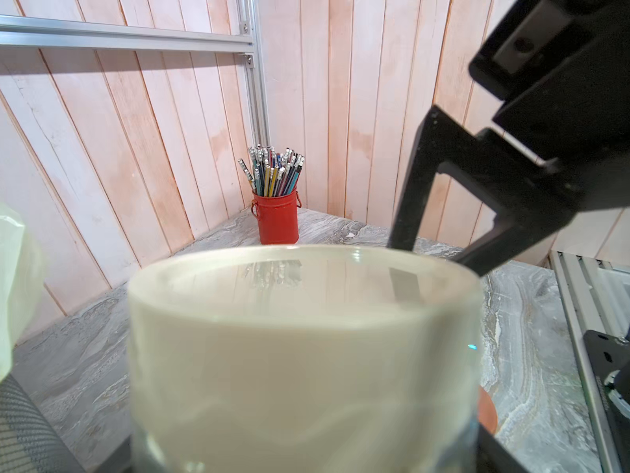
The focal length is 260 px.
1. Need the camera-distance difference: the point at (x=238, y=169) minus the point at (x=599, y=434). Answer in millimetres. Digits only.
448
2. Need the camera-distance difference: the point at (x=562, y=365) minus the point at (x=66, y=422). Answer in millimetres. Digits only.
50
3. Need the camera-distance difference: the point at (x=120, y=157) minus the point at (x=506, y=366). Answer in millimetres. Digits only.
142
